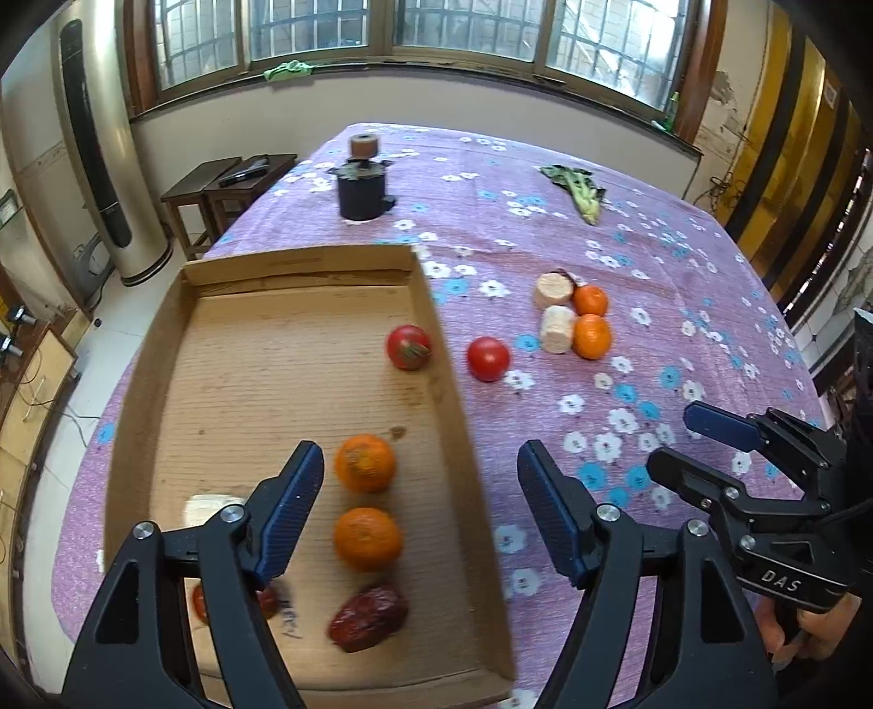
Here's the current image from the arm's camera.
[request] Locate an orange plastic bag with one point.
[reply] not in the image
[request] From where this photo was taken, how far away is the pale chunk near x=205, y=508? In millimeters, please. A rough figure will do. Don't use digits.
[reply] one hundred twenty-six millimetres
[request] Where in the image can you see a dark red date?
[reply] x=369, y=618
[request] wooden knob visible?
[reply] yes
